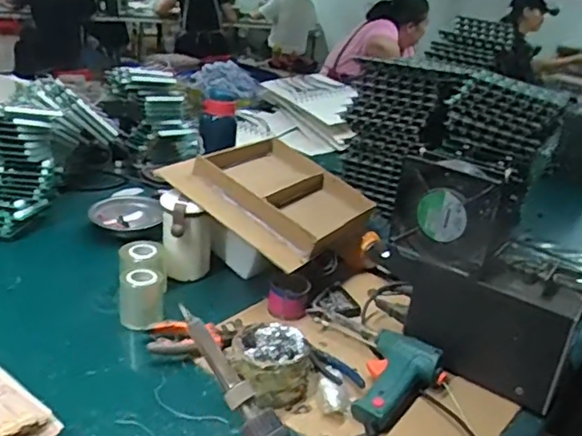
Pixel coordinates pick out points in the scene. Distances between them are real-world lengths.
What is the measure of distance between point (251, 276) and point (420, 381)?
1.046 feet

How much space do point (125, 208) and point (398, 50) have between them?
1940mm

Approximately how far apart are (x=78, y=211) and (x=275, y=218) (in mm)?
391

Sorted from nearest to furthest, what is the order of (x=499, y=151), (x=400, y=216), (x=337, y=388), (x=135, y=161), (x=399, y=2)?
(x=337, y=388), (x=400, y=216), (x=499, y=151), (x=135, y=161), (x=399, y=2)

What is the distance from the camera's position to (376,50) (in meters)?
2.664

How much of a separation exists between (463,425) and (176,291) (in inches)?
17.96

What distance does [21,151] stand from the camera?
0.923 metres

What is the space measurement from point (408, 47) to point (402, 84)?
1.825m

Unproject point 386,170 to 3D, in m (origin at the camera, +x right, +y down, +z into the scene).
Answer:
(0.168, -0.084, 1.039)

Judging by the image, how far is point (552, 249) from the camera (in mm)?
1332

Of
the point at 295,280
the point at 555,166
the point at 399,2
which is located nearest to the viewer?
the point at 295,280

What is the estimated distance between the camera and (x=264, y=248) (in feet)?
2.657

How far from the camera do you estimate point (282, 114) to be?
1.879m

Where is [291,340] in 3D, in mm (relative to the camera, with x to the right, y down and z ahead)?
(0, 141, 683)

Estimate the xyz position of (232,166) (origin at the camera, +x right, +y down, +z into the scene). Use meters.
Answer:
(-0.098, -0.087, 1.000)

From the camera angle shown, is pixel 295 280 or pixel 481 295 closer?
pixel 481 295

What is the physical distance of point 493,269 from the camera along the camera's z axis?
2.252ft

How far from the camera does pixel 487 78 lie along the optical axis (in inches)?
37.25

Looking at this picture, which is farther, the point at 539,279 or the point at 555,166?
the point at 555,166

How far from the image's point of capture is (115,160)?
132.0 centimetres

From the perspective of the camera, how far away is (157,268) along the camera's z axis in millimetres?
811

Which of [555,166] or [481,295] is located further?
[555,166]

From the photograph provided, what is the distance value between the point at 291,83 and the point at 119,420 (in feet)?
5.009
